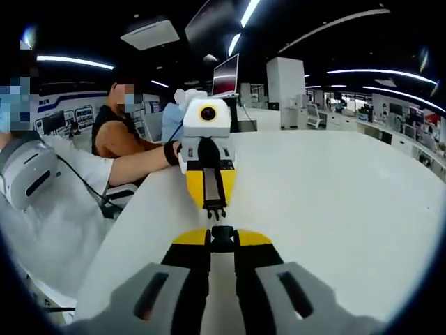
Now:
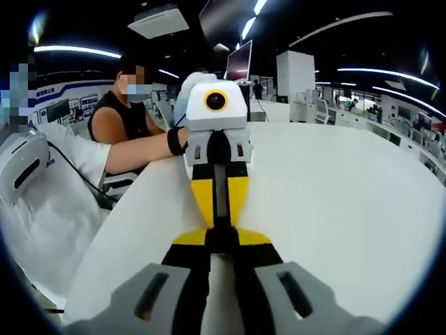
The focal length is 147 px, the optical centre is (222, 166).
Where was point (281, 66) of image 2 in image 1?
[271, 73]
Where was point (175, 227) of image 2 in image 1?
[175, 227]
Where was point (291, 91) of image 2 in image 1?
[282, 97]
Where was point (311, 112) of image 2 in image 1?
[303, 116]
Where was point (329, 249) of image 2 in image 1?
[311, 241]
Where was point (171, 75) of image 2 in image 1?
[162, 85]
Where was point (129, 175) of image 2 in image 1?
[129, 186]
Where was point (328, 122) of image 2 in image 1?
[319, 125]
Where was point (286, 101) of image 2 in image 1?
[277, 108]
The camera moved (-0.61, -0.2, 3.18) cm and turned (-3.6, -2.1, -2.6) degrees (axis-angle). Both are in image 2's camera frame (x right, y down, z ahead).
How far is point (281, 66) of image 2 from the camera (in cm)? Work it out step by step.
Match in image 1: (271, 73)
Lens distortion: too large to triangulate
Depth: about 399.0 cm
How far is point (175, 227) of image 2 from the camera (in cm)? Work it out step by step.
Match in image 1: (175, 227)
Lens distortion: too large to triangulate
Depth: about 14.7 cm
